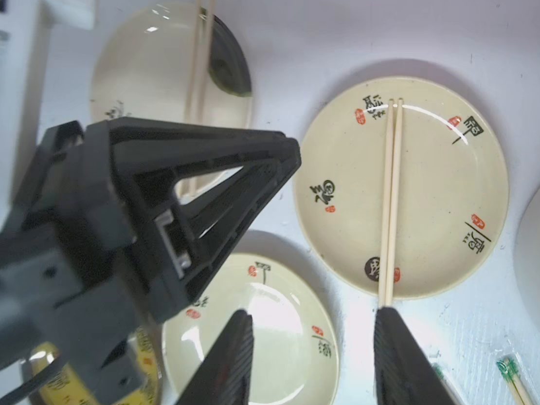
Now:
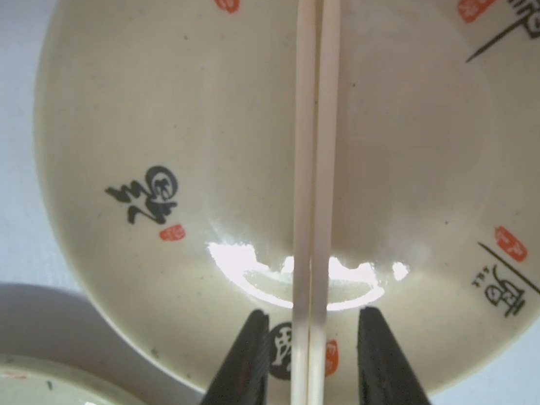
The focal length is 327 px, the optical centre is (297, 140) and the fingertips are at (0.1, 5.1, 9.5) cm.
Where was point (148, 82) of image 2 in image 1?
[329, 147]
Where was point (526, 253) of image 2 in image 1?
[484, 225]
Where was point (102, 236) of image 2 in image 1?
[306, 205]
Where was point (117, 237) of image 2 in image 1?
[311, 207]
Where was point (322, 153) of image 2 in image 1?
[394, 176]
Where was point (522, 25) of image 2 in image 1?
[470, 131]
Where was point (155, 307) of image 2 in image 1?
[322, 239]
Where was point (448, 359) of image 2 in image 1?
[451, 274]
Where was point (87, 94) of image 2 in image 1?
[309, 150]
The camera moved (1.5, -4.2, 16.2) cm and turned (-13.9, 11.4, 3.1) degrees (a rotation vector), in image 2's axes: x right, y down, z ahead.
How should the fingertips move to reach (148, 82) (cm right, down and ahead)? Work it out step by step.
Match in image 1: (329, 147)
Lens distortion: small
Without the rotation = (329, 147) rotated by (13.9, -11.4, -3.1) degrees = (262, 66)
Shift in x = 262 - 148 = 114 px
Pixels from centre = 262 - 297 = -35 px
Depth = (focal length × move right - pixels from centre × move ahead) / shift = (327 × 1.5 - (-35) × 16.2) / 114 = (490.5 - (-567)) / 114 = 1057.5 / 114 = 9.3 cm
Right of the camera = (x - centre x) × depth / focal length = (148 - 297) × 9.3 / 327 = -4.2 cm
Down from the camera = (y - centre y) × depth / focal length = (82 - 140) × 9.3 / 327 = -1.6 cm
From the fingertips = (right, down, depth) - fingertips = (-4.2, -1.6, 9.3) - (0.1, 5.1, 9.5) = (-4.3, -6.7, -0.2) cm
Is that point where the fingertips would close? no
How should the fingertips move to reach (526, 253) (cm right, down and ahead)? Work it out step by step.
Match in image 1: (484, 225)
Lens distortion: small
Without the rotation = (484, 225) rotated by (13.9, -11.4, -3.1) degrees = (403, 133)
Shift in x = 403 - 526 = -123 px
Pixels from centre = 403 - 297 = 106 px
Depth = (focal length × move right - pixels from centre × move ahead) / shift = (327 × 1.5 - 106 × 16.2) / (-123) = (490.5 - 1717.2) / (-123) = -1226.7 / (-123) = 10.0 cm
Right of the camera ≈ 7.0 cm
Down from the camera ≈ 3.2 cm
From the fingertips = (right, down, depth) - fingertips = (7.0, 3.2, 10.0) - (0.1, 5.1, 9.5) = (6.9, -1.9, 0.5) cm
Is that point where the fingertips would close? no
